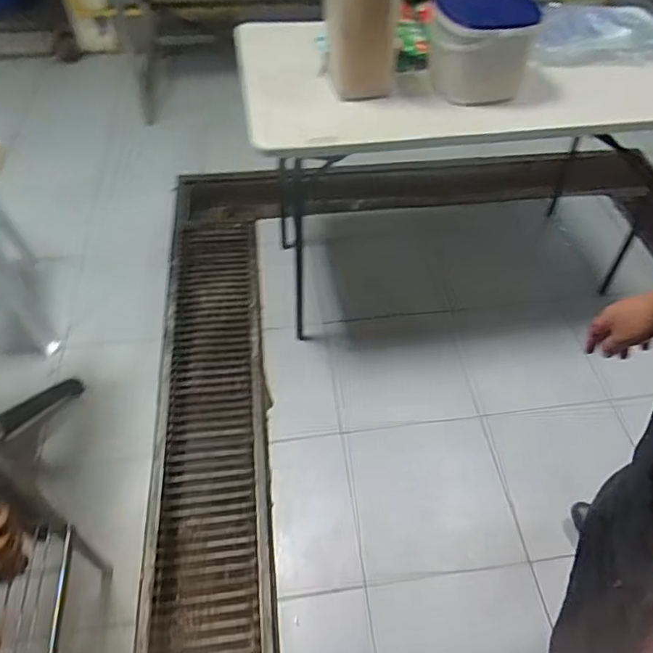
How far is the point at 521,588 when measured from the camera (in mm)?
1303

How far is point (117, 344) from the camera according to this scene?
174.1 centimetres

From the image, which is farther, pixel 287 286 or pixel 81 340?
pixel 287 286

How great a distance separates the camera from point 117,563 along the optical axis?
1341mm

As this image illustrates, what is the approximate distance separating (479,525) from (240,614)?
0.63 meters

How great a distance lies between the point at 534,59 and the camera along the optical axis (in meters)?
1.40

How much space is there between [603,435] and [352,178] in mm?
1450

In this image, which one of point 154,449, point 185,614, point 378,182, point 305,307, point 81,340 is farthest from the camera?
point 378,182

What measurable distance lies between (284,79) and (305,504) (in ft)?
3.65

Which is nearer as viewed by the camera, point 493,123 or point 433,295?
point 493,123

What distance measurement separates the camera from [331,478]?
4.953 feet

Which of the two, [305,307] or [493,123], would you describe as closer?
[493,123]

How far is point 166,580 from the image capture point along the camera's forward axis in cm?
131.4

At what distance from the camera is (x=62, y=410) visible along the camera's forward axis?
1.58 metres

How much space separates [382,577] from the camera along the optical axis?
1.32m

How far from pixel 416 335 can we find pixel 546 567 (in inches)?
36.32

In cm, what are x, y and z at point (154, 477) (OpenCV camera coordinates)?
(-47.3, 41.6, 151.6)

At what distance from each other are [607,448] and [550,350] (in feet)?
1.18

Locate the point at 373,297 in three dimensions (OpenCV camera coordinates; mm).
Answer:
(183, -111, 2097)

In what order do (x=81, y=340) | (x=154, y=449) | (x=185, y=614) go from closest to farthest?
(x=185, y=614) → (x=154, y=449) → (x=81, y=340)

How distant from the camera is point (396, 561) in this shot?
134.1cm

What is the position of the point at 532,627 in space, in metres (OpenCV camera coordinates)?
(0.480, 0.703, 1.245)

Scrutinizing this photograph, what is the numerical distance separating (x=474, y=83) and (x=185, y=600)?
138.4 centimetres
